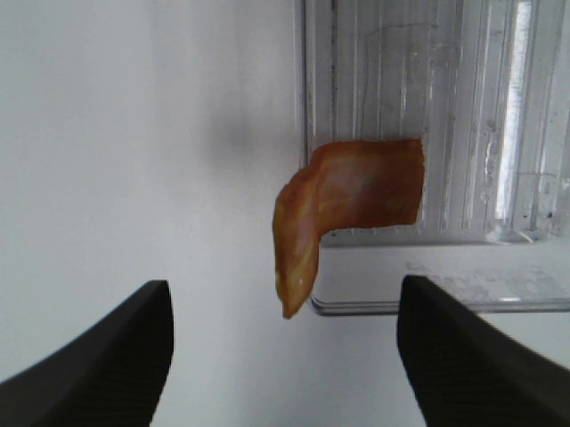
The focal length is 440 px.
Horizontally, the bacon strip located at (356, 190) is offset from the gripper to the right.
